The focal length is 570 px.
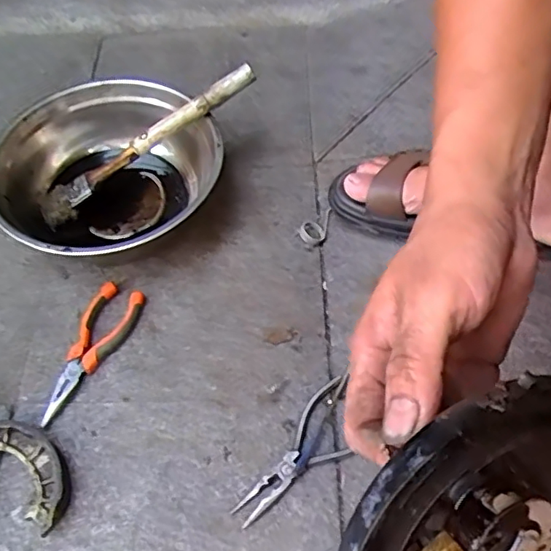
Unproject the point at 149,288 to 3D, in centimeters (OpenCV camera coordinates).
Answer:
(-13.4, 1.4, 60.1)

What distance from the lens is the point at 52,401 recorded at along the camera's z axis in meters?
0.524

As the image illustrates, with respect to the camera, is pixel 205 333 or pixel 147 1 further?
pixel 147 1

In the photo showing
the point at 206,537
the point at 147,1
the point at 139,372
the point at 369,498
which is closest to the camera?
the point at 369,498

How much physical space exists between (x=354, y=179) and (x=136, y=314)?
10.55 inches

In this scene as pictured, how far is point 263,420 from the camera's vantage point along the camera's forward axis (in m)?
0.527

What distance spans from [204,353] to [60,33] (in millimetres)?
571

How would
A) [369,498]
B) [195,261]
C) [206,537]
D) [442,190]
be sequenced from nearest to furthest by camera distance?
[369,498]
[442,190]
[206,537]
[195,261]

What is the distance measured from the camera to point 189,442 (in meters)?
0.514

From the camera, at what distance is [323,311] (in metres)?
0.591

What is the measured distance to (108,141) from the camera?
0.678 metres

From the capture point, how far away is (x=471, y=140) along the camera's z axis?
28.7cm

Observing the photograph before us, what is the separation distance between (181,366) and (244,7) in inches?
22.25

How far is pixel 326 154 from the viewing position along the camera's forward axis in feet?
2.299

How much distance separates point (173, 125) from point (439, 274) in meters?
0.447

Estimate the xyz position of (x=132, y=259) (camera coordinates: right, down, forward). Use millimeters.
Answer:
(-155, -17, 615)

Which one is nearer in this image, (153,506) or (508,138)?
(508,138)

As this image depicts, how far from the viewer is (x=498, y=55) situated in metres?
0.297

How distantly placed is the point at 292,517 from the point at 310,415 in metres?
0.088

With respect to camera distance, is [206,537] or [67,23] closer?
[206,537]

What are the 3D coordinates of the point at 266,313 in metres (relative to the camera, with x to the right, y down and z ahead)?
(-0.010, 0.039, 0.587)

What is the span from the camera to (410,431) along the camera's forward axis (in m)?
0.228

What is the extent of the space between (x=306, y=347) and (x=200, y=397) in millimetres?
114
